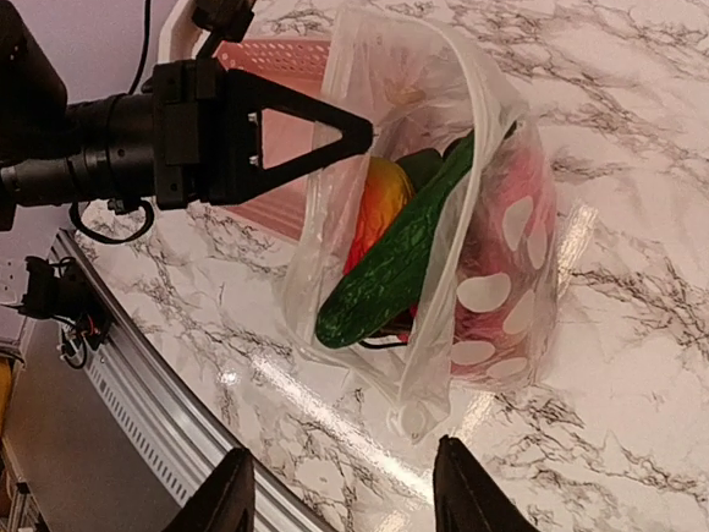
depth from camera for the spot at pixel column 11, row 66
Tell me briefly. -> Depth: 11.5 cm.
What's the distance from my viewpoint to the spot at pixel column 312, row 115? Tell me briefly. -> About 20.2 cm from the camera.
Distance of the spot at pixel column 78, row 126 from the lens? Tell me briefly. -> 17.3 cm, roughly.
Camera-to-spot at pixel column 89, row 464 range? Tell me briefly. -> Depth: 52.5 cm.
